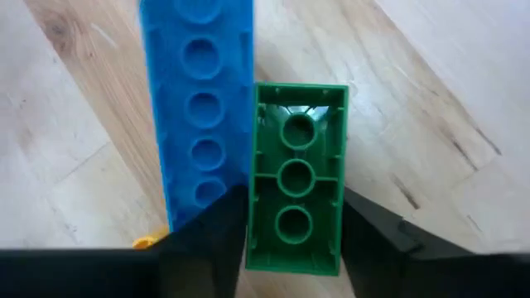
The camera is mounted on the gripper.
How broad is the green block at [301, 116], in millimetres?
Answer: Approx. 28 mm.
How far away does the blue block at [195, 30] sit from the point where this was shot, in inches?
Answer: Approx. 3.2 in.
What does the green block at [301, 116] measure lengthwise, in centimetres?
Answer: Approx. 5.8 cm.
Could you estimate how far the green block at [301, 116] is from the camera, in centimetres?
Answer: Approx. 8.4 cm.
